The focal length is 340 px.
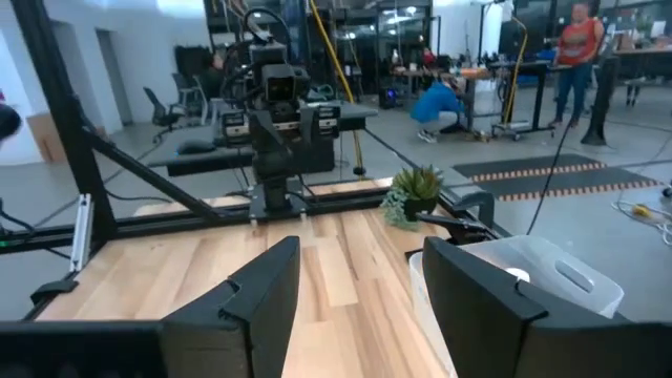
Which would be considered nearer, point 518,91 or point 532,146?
point 532,146

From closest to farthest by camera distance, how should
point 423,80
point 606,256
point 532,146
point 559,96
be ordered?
1. point 606,256
2. point 532,146
3. point 559,96
4. point 423,80

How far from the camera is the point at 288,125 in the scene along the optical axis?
0.52m

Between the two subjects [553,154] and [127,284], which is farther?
[553,154]

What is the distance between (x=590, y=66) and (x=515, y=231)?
304.9 cm

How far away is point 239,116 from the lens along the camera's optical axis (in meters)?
0.50

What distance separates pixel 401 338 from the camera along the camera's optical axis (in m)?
0.41

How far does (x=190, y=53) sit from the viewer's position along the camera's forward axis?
16.192 ft

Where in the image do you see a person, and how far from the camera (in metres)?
(576, 42), 3.937 metres

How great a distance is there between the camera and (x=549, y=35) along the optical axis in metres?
4.33

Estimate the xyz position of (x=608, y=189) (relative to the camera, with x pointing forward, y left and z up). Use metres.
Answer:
(2.743, -2.228, 0.014)

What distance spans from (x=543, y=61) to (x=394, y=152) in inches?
86.05

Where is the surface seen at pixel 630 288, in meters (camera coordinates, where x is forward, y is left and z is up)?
(1.653, -1.451, -0.475)

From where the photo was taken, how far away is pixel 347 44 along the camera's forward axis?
5.04 metres

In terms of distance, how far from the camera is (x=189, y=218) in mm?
745

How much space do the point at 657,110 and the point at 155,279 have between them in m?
6.71

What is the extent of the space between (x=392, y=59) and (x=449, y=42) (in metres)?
0.89

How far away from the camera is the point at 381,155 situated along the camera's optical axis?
4.12 meters
